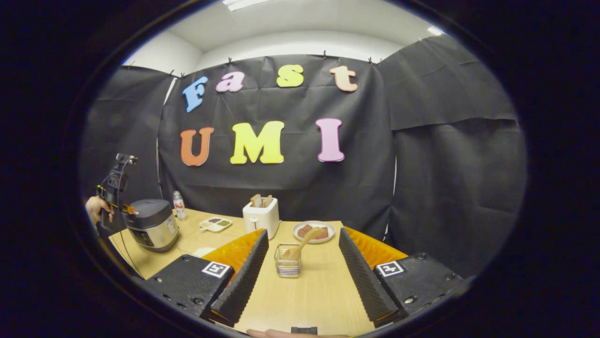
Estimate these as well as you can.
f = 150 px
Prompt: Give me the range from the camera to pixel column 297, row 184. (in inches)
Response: 35.3 in.

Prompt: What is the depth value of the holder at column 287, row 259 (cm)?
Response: 37.3 cm.

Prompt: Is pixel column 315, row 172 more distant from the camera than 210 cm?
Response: No.

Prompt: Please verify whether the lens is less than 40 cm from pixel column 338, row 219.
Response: No.

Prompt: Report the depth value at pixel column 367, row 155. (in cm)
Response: 88.1 cm.

